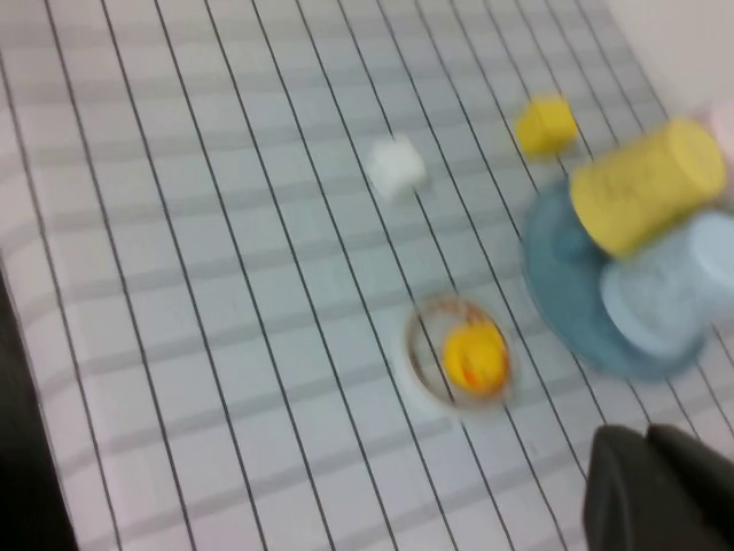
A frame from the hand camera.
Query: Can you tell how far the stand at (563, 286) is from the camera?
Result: 514 mm
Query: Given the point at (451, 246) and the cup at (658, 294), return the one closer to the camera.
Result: the cup at (658, 294)
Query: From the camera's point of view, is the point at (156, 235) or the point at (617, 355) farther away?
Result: the point at (617, 355)
